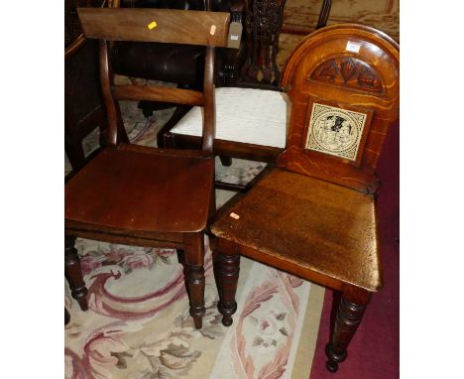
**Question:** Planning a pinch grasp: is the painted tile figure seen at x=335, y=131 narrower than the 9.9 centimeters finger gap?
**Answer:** no

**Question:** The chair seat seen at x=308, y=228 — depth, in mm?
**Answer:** I'd say 1613 millimeters.

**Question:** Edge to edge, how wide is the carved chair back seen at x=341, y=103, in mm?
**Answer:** 323 millimeters or so.

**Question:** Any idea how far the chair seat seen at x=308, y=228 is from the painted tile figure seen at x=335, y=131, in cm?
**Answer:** ~29.4 centimeters

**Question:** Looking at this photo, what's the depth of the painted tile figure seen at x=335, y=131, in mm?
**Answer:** 1678 millimeters, roughly.

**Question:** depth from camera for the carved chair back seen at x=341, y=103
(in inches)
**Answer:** Looks like 64.2 inches.

